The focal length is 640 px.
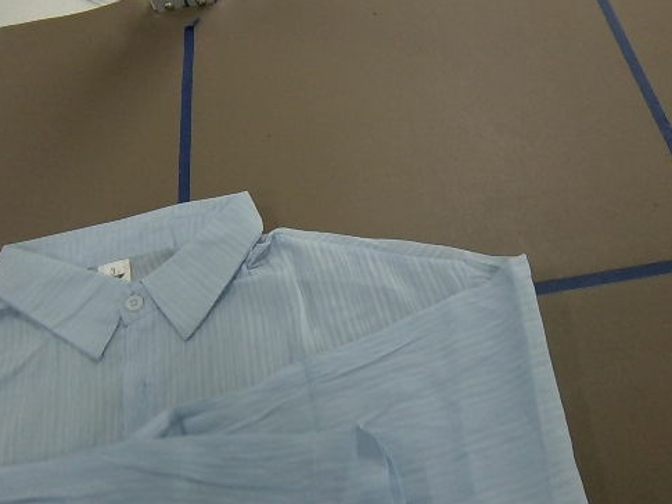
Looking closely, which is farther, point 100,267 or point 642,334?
point 100,267

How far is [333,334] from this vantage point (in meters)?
0.448

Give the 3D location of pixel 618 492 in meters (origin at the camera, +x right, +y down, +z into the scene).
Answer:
(0.167, 0.142, 0.372)

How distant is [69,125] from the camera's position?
59.9 centimetres

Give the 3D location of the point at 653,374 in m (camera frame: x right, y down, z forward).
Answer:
(0.204, 0.079, 0.403)

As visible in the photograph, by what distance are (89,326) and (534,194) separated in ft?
1.133

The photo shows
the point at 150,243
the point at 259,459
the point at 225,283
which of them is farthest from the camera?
the point at 150,243

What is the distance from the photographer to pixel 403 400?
41.8 centimetres

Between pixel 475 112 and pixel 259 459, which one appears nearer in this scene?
pixel 259 459

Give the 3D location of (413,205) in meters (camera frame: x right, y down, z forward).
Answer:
(0.061, -0.036, 0.498)

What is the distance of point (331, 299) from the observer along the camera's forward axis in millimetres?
463

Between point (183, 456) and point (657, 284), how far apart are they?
339mm

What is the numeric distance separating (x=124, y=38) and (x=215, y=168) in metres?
0.212

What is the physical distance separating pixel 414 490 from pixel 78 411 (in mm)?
230

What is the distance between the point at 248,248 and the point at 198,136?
5.30 inches

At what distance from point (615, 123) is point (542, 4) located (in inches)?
6.29

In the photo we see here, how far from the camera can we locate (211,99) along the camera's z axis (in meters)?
0.591

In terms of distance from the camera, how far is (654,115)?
51.0 cm

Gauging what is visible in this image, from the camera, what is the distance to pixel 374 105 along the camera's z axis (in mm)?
559

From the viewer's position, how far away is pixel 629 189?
47.8 centimetres

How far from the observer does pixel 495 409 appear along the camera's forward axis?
0.403 metres

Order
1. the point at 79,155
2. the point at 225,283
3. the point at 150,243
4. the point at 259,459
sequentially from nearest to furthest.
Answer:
the point at 259,459, the point at 225,283, the point at 150,243, the point at 79,155

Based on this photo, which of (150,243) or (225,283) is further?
(150,243)
